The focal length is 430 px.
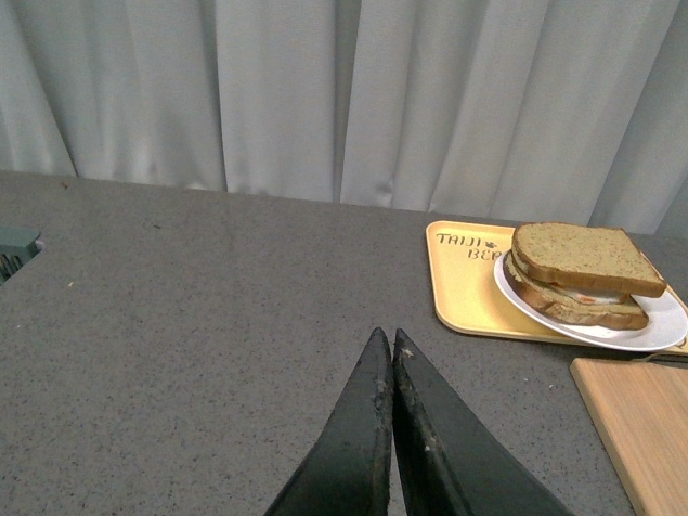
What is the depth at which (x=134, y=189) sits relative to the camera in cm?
71.2

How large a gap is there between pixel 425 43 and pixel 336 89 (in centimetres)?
13.5

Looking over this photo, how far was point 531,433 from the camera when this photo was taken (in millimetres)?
378

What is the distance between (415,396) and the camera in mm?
75

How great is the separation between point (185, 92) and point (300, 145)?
0.18 meters

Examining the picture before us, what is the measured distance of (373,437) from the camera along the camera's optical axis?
0.214 feet

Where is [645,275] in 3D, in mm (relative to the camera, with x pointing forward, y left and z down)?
(449, -316, 19)

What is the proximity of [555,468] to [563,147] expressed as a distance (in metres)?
0.45

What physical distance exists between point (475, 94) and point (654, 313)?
0.34m

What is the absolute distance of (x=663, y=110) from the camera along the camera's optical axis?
590mm

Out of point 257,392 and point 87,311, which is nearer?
point 257,392

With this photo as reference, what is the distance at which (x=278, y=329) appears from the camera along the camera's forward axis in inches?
18.28

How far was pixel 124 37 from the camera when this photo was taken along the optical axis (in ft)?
1.97

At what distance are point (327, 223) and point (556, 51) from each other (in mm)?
377

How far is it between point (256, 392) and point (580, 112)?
0.55m

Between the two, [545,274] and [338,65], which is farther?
[338,65]

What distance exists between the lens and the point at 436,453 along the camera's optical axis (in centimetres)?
6.4

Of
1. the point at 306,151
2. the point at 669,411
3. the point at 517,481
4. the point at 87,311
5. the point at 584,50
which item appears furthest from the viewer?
the point at 306,151

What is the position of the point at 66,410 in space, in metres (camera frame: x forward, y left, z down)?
(0.367, 0.239, 0.131)

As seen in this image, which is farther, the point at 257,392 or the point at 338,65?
the point at 338,65

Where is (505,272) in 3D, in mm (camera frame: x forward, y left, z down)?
(505, -189, 17)

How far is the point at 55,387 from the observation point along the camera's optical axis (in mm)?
385

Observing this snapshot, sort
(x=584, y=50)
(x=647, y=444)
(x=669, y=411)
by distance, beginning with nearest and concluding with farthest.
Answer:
(x=647, y=444)
(x=669, y=411)
(x=584, y=50)
